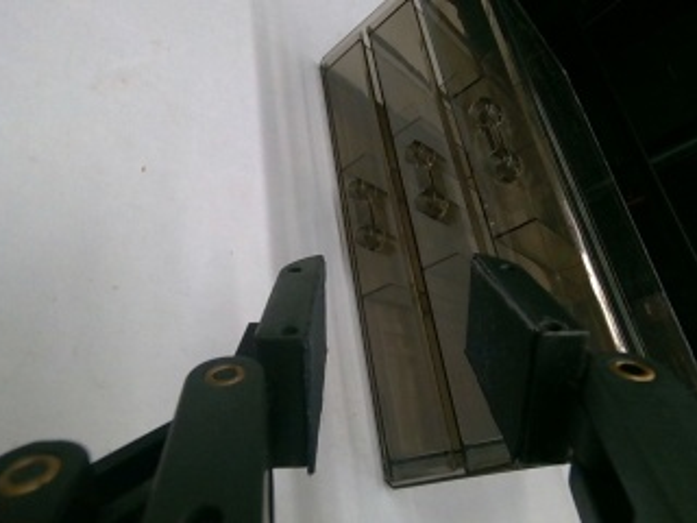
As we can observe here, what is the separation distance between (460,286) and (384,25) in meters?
0.152

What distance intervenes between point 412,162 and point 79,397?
0.151m

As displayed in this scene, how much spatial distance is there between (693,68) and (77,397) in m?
1.588

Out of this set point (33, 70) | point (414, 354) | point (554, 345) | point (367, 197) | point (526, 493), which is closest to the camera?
point (554, 345)

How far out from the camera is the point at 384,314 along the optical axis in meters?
0.207

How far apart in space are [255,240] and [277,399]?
0.124 m

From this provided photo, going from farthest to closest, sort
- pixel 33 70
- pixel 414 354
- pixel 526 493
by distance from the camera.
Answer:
pixel 526 493 > pixel 414 354 > pixel 33 70

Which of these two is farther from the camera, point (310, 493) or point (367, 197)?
point (367, 197)

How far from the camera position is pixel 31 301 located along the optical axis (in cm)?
12.4

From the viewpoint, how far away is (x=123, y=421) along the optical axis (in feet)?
0.423

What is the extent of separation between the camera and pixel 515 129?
185mm

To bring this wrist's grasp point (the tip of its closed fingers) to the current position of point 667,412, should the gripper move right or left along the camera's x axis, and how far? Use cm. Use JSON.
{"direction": "right", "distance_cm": 2.9}

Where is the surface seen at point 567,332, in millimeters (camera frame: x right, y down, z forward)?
(32, 10, 69)

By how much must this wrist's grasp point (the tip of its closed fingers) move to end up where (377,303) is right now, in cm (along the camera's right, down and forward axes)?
(0.2, 1.2, 9.8)

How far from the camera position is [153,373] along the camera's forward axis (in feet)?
0.460

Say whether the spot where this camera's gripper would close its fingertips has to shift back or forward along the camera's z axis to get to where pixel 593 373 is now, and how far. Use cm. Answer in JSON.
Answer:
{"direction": "back", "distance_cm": 4.6}

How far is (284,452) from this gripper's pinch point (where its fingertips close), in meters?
0.049

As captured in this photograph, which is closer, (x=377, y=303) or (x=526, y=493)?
(x=377, y=303)

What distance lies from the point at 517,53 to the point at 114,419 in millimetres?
196

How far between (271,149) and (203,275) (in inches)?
3.17

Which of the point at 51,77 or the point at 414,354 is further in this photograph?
the point at 414,354

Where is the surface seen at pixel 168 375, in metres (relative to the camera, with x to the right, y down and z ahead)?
(-0.054, 0.034, 0.143)

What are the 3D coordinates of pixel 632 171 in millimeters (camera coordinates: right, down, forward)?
(758, -241, 1241)

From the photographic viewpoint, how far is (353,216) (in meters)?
0.223

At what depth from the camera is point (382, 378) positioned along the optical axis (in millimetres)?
200

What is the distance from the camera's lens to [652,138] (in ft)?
4.262

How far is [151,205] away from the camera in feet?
0.532
